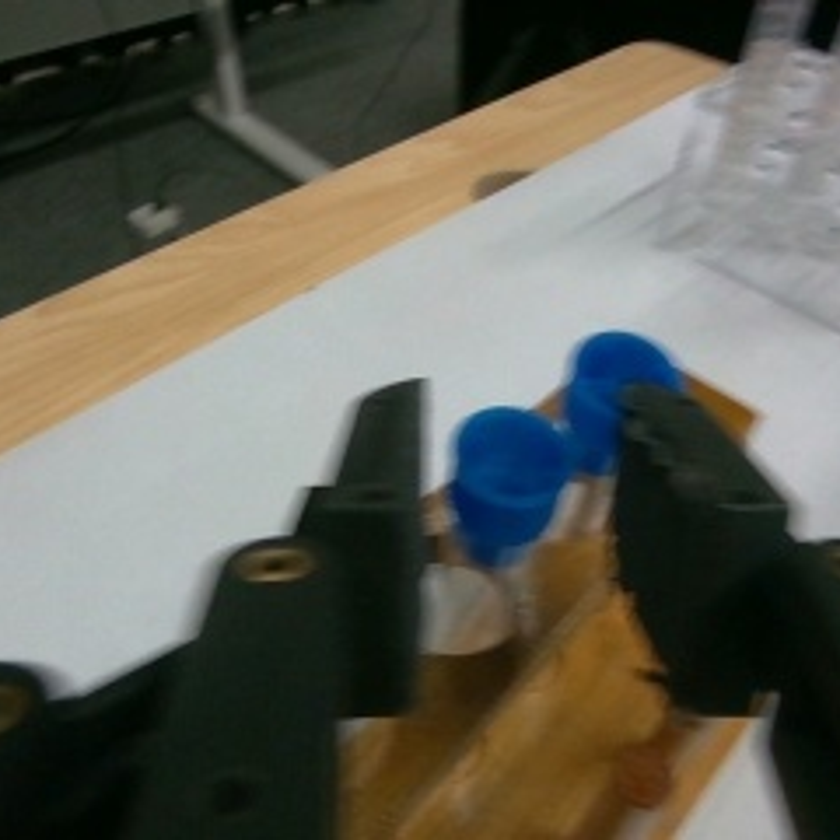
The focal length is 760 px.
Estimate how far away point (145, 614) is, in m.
0.21
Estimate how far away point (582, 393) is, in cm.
9.4
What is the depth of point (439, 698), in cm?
11.3
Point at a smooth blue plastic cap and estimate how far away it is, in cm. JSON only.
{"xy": [509, 474], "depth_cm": 8.6}
